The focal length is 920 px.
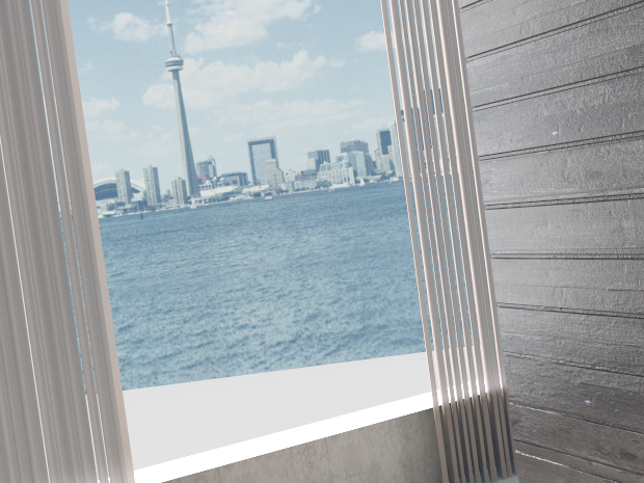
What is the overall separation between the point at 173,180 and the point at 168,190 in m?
0.40

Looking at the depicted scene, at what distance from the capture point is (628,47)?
1.82 meters

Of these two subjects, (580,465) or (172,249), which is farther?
(172,249)

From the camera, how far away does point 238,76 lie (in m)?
31.6

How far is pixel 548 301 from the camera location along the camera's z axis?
7.08ft

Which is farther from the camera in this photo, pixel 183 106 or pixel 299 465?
pixel 183 106

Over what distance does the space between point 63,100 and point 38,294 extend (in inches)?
19.3

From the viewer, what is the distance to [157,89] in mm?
31780

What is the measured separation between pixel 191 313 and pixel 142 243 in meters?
2.92

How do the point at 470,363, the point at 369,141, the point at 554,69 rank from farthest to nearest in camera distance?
1. the point at 369,141
2. the point at 470,363
3. the point at 554,69

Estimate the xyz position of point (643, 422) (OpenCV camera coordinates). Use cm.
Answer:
(68, 38, 193)

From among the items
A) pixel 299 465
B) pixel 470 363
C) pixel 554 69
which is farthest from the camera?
pixel 470 363

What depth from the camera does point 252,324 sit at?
1261 inches

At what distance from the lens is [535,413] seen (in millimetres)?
2269

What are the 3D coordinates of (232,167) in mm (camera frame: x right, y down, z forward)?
(-3067, -2534, 31752)

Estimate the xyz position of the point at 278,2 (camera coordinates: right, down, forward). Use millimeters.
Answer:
(-1463, -8137, 31302)

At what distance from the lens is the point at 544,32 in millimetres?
2037

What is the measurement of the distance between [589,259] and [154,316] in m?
31.0

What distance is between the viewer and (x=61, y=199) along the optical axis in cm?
233

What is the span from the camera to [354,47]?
3121cm

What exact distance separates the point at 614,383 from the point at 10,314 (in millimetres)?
1426

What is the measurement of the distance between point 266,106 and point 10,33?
29571mm

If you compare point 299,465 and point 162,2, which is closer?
point 299,465
